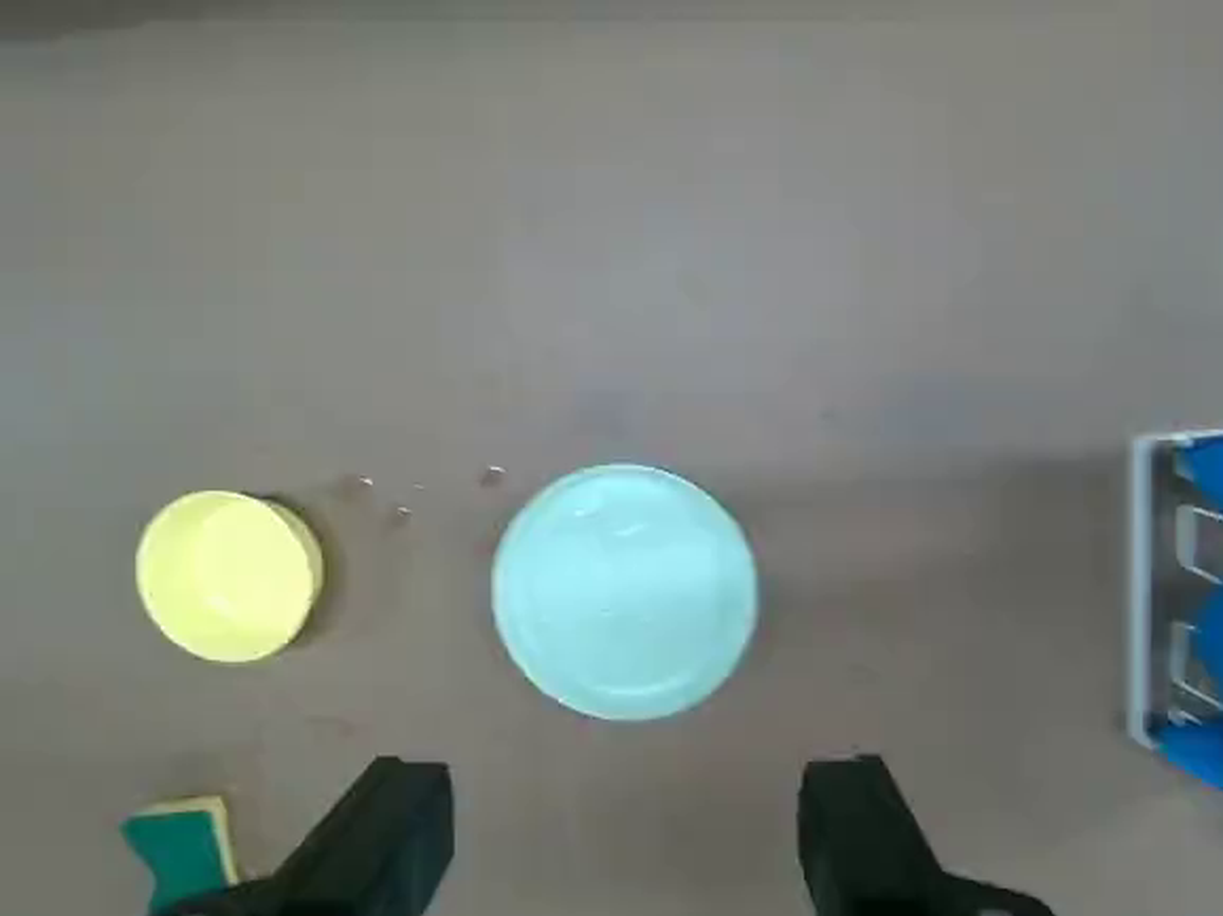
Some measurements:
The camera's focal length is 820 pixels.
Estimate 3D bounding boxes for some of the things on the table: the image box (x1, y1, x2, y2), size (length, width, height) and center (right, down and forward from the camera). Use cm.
1. yellow cup: [135, 491, 324, 662], [11.9, 11.2, 4.3], [-25.9, 8.4, 59.4] cm

